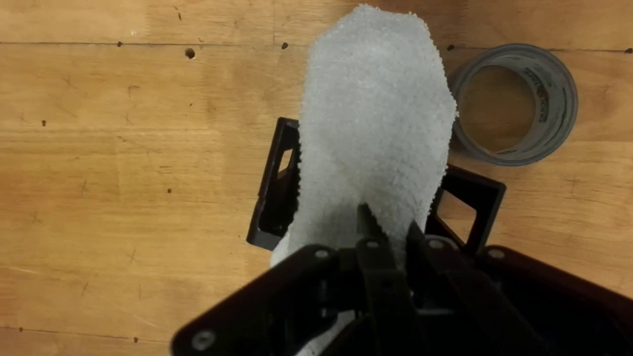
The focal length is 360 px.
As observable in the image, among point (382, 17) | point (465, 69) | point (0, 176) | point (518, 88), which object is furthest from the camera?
point (0, 176)

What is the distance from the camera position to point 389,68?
16.4cm

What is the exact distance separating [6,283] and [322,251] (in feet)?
1.465

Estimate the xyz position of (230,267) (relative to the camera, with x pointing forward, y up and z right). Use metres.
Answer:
(0.366, -0.089, -0.088)

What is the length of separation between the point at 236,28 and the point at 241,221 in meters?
0.181

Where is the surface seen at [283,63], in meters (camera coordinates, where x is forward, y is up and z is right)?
(0.331, 0.107, -0.032)

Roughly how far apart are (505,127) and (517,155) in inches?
1.54

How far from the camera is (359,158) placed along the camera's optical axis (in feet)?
0.535

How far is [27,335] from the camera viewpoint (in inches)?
15.83

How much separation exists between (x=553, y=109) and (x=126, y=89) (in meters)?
0.379

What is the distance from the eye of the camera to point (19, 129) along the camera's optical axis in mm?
367

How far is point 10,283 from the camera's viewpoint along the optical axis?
0.394 meters

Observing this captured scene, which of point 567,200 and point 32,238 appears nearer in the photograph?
point 567,200

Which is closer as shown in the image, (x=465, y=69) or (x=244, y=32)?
(x=465, y=69)

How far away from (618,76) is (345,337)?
0.352 m

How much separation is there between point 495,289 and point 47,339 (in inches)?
19.01

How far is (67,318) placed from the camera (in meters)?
0.394

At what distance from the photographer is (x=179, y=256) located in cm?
37.0

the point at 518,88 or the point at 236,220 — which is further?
the point at 236,220

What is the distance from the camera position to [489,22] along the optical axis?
12.16 inches

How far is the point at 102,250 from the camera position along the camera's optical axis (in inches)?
14.87

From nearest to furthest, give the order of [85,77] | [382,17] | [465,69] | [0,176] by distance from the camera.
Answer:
1. [382,17]
2. [465,69]
3. [85,77]
4. [0,176]

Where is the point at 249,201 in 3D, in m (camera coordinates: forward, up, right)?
(0.354, -0.021, -0.067)
